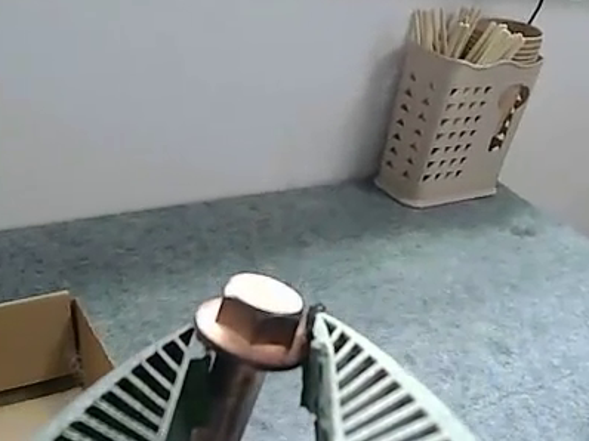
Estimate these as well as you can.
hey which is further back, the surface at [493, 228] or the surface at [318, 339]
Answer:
surface at [493, 228]
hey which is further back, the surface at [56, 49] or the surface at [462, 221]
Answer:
surface at [462, 221]
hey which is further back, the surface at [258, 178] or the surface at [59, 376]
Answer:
surface at [258, 178]
